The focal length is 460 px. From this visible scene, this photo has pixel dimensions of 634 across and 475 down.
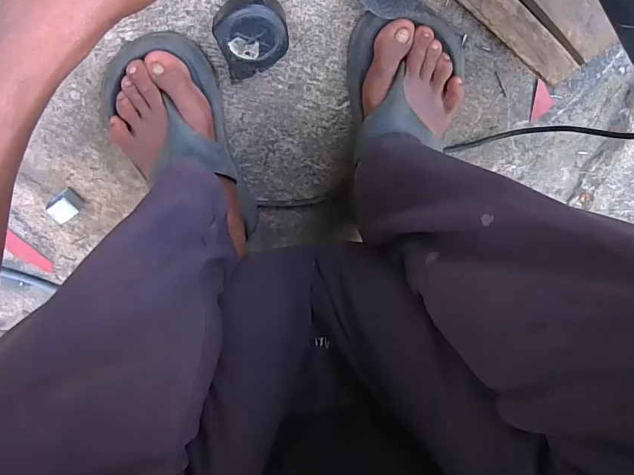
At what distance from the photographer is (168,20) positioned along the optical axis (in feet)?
1.11

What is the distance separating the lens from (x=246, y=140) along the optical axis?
435 millimetres

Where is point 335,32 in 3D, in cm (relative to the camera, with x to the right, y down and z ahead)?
(1.7, -17.4, 36.7)

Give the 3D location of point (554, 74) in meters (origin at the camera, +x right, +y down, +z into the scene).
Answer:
(0.214, -0.139, 0.355)

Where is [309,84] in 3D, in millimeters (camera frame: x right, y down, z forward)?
(-6, -137, 401)

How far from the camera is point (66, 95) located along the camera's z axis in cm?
37.1

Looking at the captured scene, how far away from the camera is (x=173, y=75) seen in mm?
347

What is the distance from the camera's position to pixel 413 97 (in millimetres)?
374

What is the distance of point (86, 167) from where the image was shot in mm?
429

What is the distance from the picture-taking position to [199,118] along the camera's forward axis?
0.36 meters

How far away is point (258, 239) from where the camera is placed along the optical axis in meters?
0.52

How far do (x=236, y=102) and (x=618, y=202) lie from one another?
1.731 feet

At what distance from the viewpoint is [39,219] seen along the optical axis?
1.537 feet
